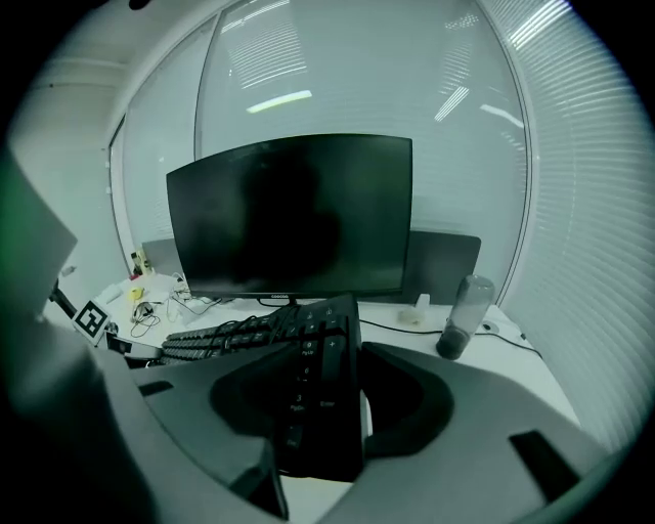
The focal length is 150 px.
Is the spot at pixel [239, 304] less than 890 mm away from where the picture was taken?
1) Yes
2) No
1
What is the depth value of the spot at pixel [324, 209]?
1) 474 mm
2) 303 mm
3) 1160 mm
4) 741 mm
2
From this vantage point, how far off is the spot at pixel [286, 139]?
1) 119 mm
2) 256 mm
2
